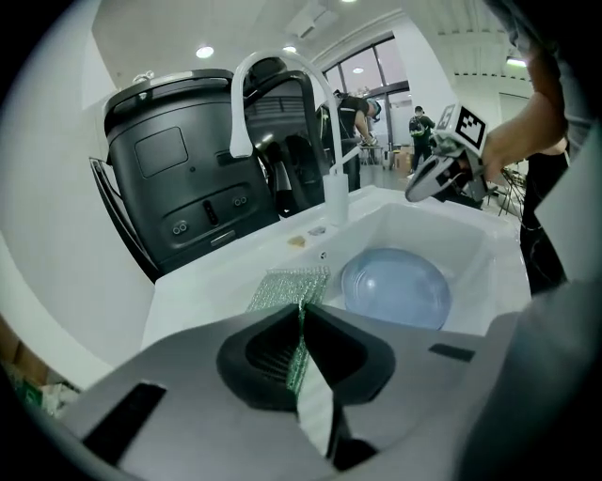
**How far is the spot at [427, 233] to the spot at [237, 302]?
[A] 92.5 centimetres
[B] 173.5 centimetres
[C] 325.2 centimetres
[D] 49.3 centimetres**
[D] 49.3 centimetres

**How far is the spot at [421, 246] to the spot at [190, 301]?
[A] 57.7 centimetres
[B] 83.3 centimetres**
[A] 57.7 centimetres

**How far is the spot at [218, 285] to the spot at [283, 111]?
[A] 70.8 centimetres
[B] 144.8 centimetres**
[A] 70.8 centimetres

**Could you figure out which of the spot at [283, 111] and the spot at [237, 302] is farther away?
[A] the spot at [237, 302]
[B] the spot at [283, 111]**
[B] the spot at [283, 111]

